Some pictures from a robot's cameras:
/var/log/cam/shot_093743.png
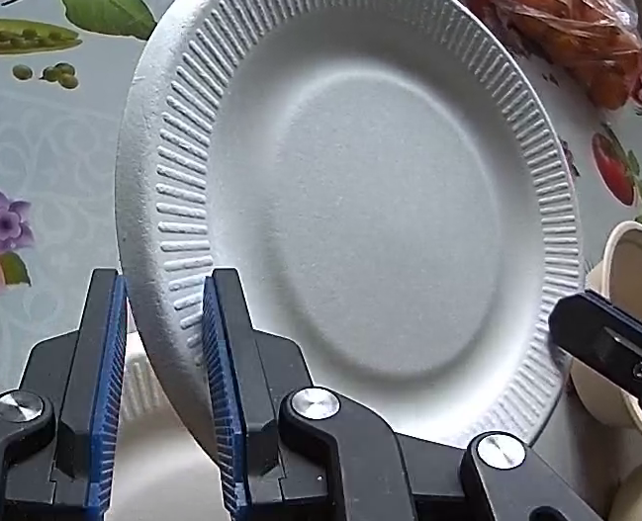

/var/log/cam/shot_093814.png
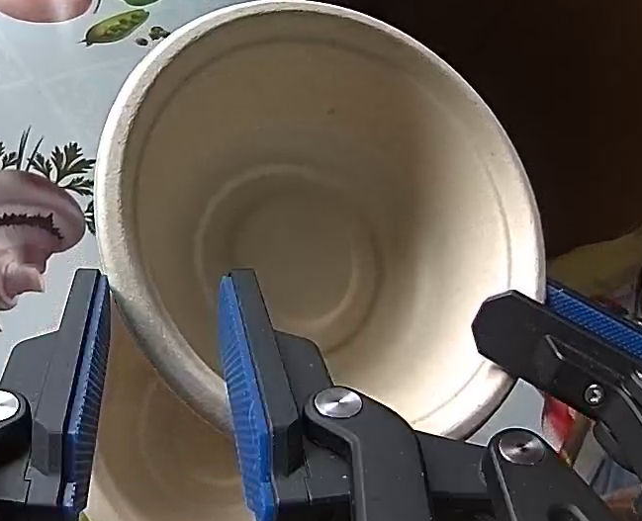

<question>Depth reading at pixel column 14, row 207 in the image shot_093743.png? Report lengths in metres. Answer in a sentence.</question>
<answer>Along the camera's viewing axis, pixel column 14, row 207 in the image shot_093743.png is 0.182m out.</answer>
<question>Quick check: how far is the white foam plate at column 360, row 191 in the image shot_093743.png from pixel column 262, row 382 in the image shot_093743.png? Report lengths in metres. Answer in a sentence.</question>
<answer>As the crow flies, the white foam plate at column 360, row 191 in the image shot_093743.png to pixel column 262, row 382 in the image shot_093743.png is 0.094m.</answer>
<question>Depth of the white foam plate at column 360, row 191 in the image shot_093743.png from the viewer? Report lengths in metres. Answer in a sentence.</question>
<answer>The z-distance from the camera to the white foam plate at column 360, row 191 in the image shot_093743.png is 0.175m.</answer>
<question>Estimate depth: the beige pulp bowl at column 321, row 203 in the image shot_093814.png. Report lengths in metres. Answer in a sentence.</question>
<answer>The camera sees the beige pulp bowl at column 321, row 203 in the image shot_093814.png at a depth of 0.201m.</answer>
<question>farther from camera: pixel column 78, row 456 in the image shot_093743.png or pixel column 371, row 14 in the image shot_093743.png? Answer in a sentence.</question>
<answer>Given pixel column 78, row 456 in the image shot_093743.png and pixel column 371, row 14 in the image shot_093743.png, the farther one from the lens is pixel column 371, row 14 in the image shot_093743.png.</answer>
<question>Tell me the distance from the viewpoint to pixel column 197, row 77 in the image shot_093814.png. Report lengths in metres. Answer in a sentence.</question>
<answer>Measured from the camera, pixel column 197, row 77 in the image shot_093814.png is 0.158m away.</answer>
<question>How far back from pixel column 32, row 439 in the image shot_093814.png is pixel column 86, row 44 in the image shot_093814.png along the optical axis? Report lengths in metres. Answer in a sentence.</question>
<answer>Taking pixel column 32, row 439 in the image shot_093814.png as the reference, pixel column 86, row 44 in the image shot_093814.png is farther away by 0.222m.</answer>
